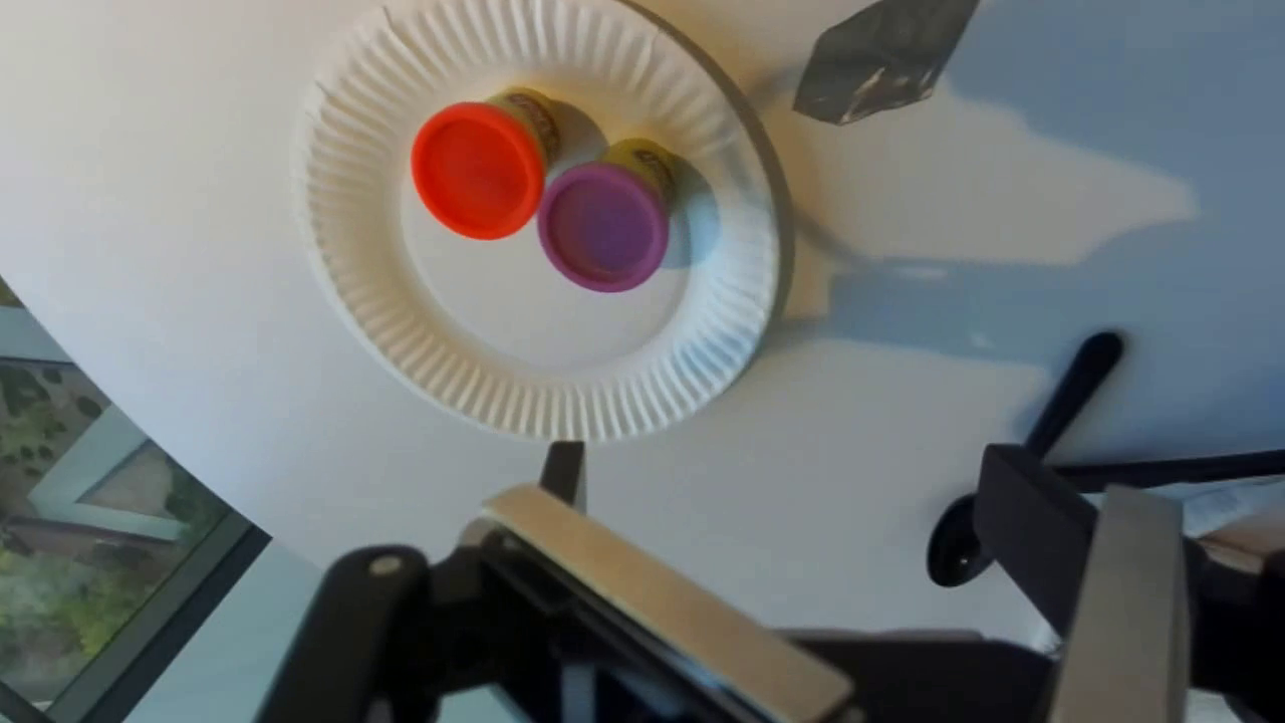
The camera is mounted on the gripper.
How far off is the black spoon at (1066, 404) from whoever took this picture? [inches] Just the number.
12.8

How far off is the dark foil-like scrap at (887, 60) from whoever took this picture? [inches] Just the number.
10.7

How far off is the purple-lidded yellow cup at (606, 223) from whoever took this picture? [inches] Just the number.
10.8

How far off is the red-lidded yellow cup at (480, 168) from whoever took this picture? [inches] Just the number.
10.7

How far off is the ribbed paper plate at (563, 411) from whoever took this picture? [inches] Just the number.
15.4

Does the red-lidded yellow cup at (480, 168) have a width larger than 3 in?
No

